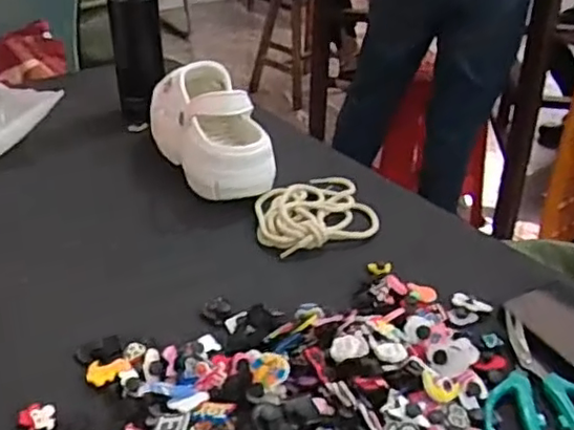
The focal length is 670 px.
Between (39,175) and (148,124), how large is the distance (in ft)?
0.838

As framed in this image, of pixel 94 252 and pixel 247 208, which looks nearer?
pixel 247 208

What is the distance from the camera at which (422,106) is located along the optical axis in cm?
181.2

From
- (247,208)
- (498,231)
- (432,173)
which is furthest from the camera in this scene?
(498,231)

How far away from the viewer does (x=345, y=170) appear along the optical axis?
33.29 inches

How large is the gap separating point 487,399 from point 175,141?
462mm

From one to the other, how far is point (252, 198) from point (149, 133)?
0.203 m

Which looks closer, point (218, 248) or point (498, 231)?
point (218, 248)

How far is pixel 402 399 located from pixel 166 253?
1.005ft

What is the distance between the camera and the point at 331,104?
2599 mm

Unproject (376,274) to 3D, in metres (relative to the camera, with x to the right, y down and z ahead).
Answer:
(0.083, 0.055, 0.622)

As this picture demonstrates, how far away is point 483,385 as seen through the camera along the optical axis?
496mm

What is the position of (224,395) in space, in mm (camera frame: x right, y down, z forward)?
(-44, 128, 475)

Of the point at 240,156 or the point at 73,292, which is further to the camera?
the point at 73,292

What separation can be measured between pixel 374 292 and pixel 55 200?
0.609 m

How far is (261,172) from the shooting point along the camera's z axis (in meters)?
0.730

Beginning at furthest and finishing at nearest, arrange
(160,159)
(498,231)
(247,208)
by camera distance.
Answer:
(498,231), (160,159), (247,208)

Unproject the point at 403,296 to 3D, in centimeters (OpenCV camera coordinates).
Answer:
(10.3, 7.2, 58.7)

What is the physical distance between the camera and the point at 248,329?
1.822 ft

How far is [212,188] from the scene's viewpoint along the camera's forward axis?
71.1 centimetres

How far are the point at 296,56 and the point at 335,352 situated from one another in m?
2.503

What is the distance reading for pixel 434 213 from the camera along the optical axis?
0.757m

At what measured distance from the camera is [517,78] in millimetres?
1803
